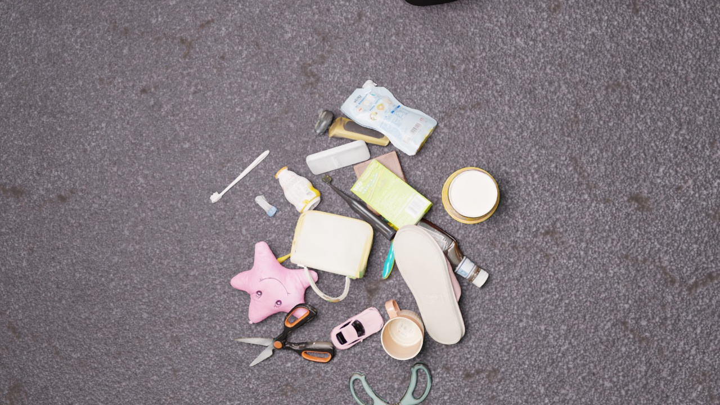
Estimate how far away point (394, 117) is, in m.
1.085
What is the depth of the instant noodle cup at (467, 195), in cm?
104.1
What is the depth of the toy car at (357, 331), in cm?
111.6
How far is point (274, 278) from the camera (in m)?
1.092
